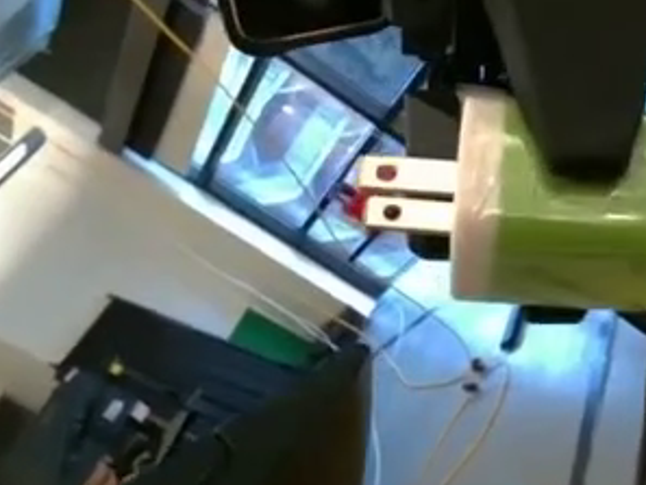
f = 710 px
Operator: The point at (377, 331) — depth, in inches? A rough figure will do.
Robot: I'd estimate 192 inches.
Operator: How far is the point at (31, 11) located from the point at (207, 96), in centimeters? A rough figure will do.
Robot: Straight line: 98 centimeters.
